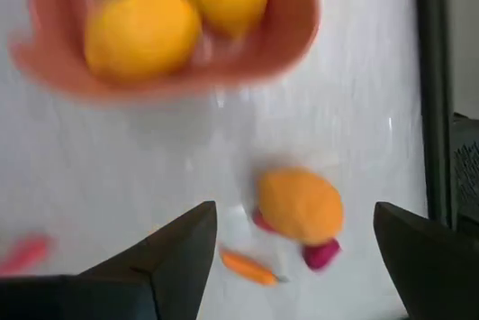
sideways alignment to the orange basket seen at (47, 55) = Left by 0.119 m
the yellow lemon-like fruit seen at (299, 197) L-R distance from jaws = Right by 0.011 m
forward fingertip travel left to the yellow lemon-like fruit seen at (299, 197) = 0.094 m
the orange basket approach-axis distance ahead of gripper = 0.055 m
